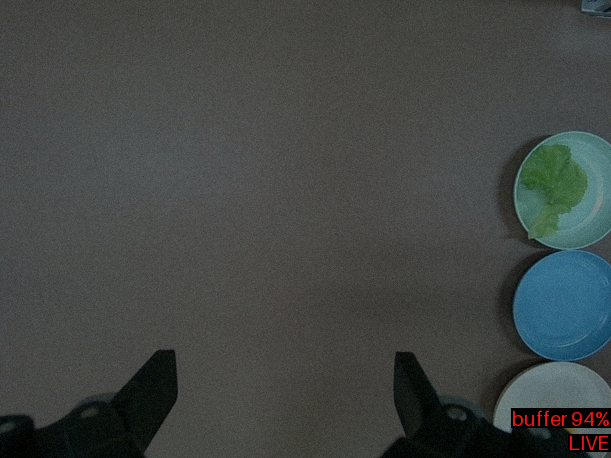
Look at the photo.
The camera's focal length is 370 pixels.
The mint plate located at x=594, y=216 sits 64 centimeters from the camera.
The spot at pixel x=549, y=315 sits 65 centimeters from the camera.
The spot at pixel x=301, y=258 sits 63 centimeters from the camera.
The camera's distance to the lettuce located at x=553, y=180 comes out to 62 centimeters.
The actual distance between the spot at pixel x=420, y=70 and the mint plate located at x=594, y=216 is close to 40 centimeters.
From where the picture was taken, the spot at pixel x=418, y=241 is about 64 centimeters away.
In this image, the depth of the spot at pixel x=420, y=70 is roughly 62 centimeters.
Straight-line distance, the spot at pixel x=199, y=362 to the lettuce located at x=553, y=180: 68 centimeters.
